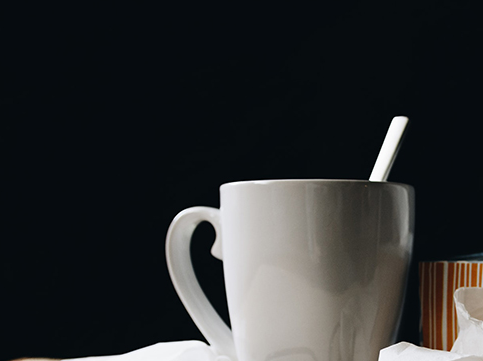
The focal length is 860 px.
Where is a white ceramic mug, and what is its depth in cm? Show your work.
Location: (303, 278)
Opposite edges: (170, 274), (405, 280)
Apparent span = √((405 - 170)² + (280 - 274)²) = 235 px
Real span ≈ 11.7 cm
Distance = focal length · real span / apparent span = 860 · 11.7 / 235 = 42.8 cm
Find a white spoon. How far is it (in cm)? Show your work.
Location: (389, 149)
Opposite edges: (376, 181), (402, 116)
Apparent span = √((402 - 376)² + (181 - 116)²) = 70 px
Real span ≈ 3.8 cm
Distance = focal length · real span / apparent span = 860 · 3.8 / 70 = 46.7 cm
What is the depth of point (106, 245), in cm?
61.2
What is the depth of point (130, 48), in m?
0.60
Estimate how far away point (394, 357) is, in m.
0.40
